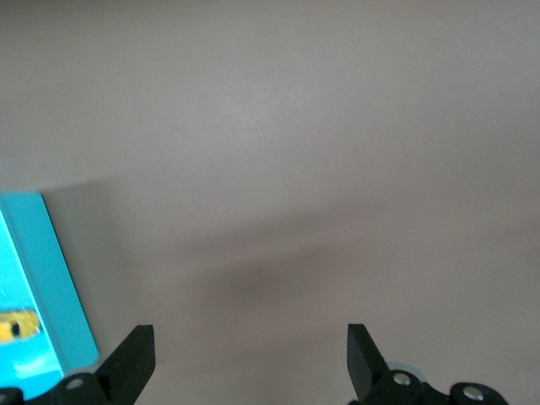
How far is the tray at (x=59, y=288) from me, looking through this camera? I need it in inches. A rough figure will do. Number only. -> 20
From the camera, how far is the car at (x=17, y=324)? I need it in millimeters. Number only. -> 518
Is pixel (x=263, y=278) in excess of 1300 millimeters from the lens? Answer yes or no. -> No
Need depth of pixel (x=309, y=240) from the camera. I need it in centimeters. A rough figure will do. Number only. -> 55
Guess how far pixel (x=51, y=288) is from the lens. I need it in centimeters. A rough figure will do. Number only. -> 48
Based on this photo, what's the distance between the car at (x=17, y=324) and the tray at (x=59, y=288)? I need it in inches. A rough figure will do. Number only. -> 4
